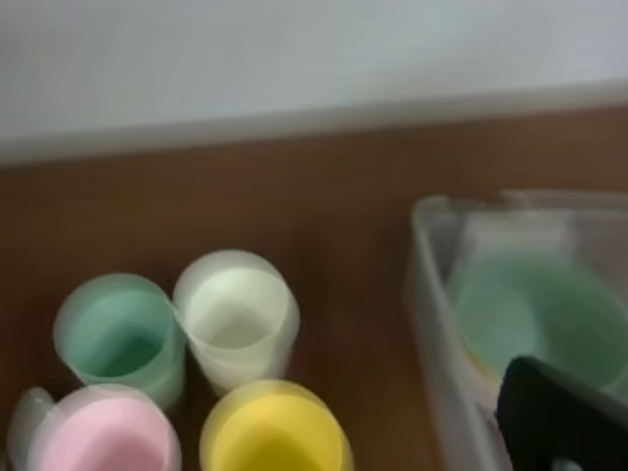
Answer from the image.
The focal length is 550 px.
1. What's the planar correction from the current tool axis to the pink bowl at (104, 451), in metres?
The gripper should go 0.088 metres left and 0.218 metres down.
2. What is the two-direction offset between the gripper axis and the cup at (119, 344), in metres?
To center the cup at (119, 344) on the tool axis, the gripper moves 0.096 metres left and 0.207 metres down.
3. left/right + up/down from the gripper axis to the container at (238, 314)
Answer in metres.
Move 0.006 metres left and 0.185 metres down.
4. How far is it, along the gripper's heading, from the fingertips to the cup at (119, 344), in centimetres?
Around 24.6 centimetres forward.
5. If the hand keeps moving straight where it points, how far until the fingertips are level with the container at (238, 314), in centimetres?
The container at (238, 314) is 25.4 centimetres ahead.
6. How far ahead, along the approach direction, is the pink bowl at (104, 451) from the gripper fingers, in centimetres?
16.0 centimetres ahead.
